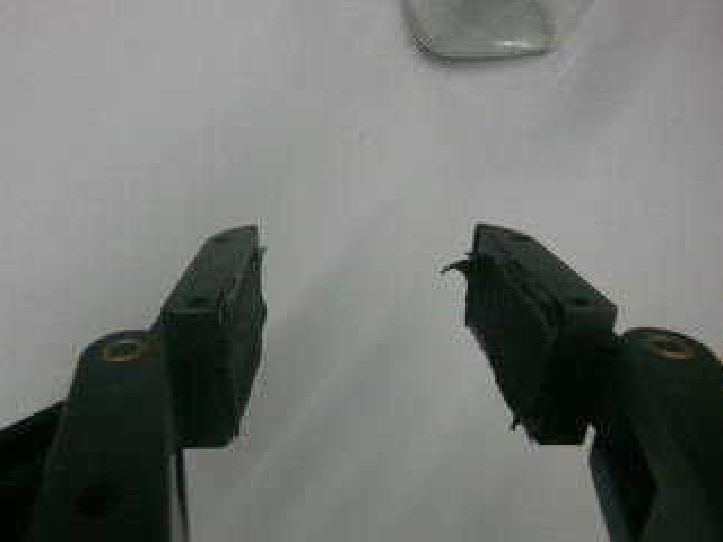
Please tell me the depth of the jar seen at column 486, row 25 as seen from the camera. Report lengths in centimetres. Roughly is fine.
That's 23cm.

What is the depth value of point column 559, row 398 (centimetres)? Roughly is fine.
I'd say 8cm.

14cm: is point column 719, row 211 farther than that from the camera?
Yes.

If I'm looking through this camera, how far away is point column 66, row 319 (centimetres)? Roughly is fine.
16cm, roughly.

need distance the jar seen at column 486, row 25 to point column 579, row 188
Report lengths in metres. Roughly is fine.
The distance is about 0.09m.

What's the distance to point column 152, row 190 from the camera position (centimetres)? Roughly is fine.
Approximately 18cm.

